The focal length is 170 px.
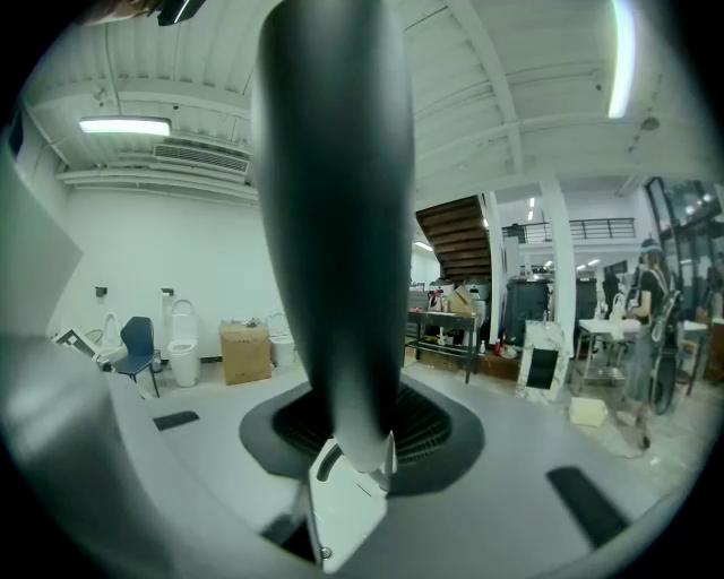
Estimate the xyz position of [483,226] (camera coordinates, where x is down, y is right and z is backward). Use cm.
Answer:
(-112.1, 220.3, -267.1)

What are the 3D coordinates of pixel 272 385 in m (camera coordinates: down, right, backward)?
(1.128, -1.061, -1.672)

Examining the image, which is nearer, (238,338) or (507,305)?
(238,338)

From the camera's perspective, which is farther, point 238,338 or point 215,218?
point 215,218

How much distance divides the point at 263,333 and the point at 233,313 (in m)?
0.832

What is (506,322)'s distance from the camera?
76.92 inches

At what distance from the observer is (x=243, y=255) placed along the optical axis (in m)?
2.285

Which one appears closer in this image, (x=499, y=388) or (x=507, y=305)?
(x=499, y=388)

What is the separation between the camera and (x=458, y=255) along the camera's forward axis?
353.1 centimetres

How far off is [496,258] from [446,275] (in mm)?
2122

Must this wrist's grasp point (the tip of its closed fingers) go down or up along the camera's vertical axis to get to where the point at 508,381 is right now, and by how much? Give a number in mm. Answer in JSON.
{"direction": "down", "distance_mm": 1102}

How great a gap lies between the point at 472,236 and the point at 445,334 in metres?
2.019

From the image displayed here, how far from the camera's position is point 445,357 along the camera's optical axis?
2.271m

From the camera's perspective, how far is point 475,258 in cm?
333.9

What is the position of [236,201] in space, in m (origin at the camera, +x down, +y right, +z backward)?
(-1.300, -1.925, -2.073)

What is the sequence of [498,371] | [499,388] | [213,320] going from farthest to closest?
[213,320] → [498,371] → [499,388]

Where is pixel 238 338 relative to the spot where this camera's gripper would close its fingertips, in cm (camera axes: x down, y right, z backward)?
(51.5, -138.7, -149.1)

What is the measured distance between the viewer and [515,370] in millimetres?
1552

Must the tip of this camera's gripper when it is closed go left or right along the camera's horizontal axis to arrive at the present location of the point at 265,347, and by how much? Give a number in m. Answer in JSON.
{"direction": "left", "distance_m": 1.160}

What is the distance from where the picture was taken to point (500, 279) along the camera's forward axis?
2100 millimetres

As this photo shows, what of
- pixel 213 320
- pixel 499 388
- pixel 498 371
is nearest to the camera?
pixel 499 388

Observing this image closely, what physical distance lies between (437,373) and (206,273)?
3.512 meters

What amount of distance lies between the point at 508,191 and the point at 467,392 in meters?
6.717

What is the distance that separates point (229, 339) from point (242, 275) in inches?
44.31

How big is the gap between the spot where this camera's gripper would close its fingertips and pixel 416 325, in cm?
281.6

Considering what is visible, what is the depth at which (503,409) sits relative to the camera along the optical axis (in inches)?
44.36

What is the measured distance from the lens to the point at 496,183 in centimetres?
175.9
